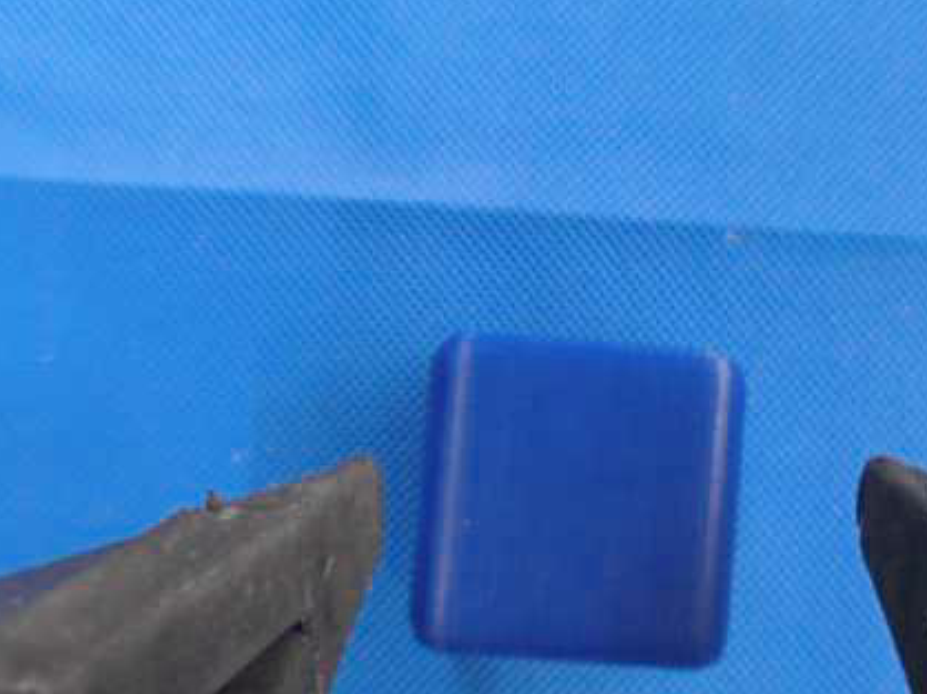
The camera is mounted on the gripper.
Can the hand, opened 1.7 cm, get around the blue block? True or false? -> False
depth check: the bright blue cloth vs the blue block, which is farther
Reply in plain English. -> Comparing the blue block and the bright blue cloth, the more distant object is the bright blue cloth.
